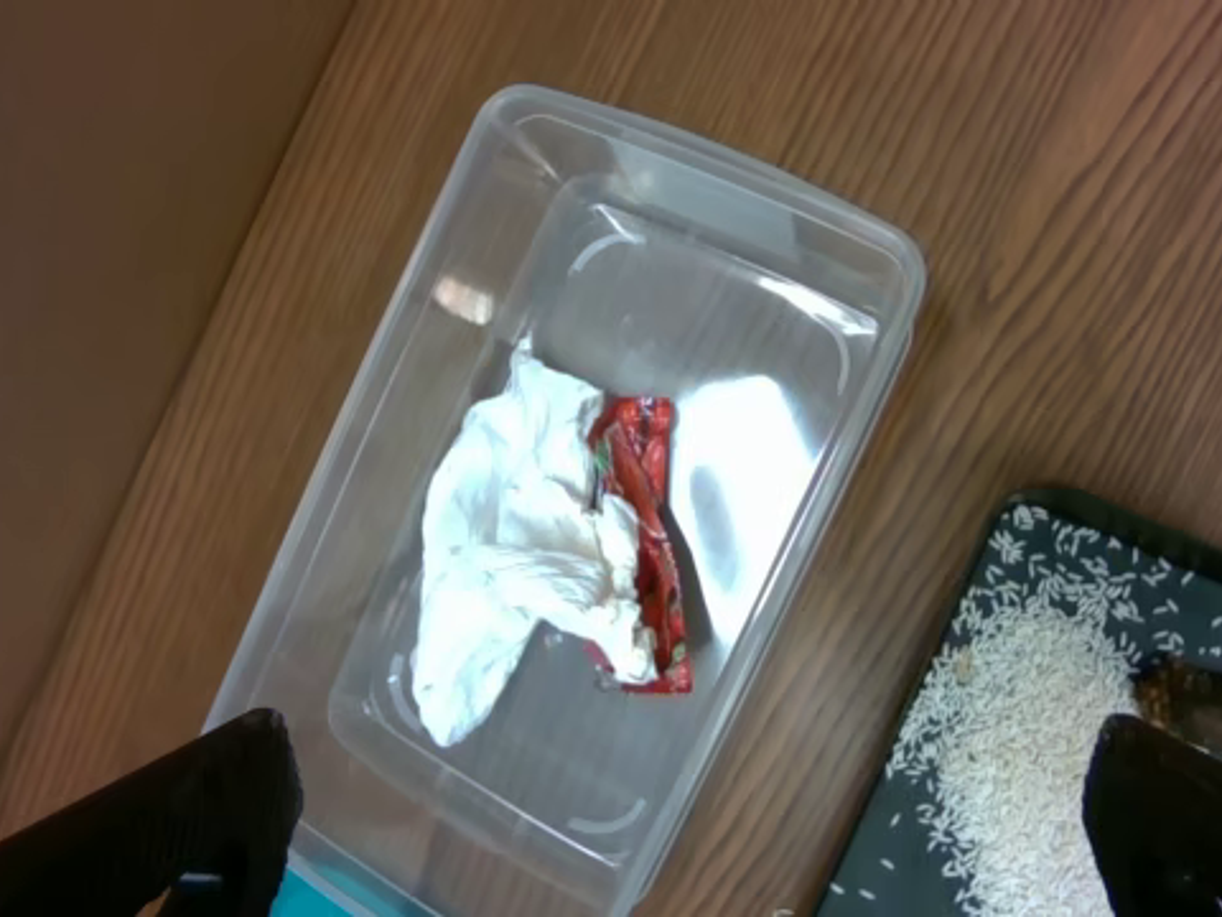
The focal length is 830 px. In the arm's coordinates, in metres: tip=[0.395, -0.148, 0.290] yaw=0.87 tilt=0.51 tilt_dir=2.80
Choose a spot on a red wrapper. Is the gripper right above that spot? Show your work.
Red wrapper: at (630, 436)
Going straight down, the gripper lands at: (814, 558)
Gap right in the picture ≈ -0.085 m
Gap up in the picture ≈ 0.057 m
Picture right, in the arm's axes = (cos(yaw), sin(yaw)) = (cos(0.87), sin(0.87)) = (0.645, 0.764)
Picture up, in the arm's axes = (-sin(yaw), cos(yaw)) = (-0.764, 0.645)
Move = gap right · picture right + gap up · picture up = -0.085 · (0.645, 0.764) + 0.057 · (-0.764, 0.645) = (-0.098, -0.028) m
New position = tip + move = (0.395, -0.148) + (-0.098, -0.028) = (0.297, -0.176) m
Distance to move = √((-0.098)² + (-0.028)²) = 0.102 m
Lined up (within 0.02 m)? 0.102 ≥ 0.02, so no
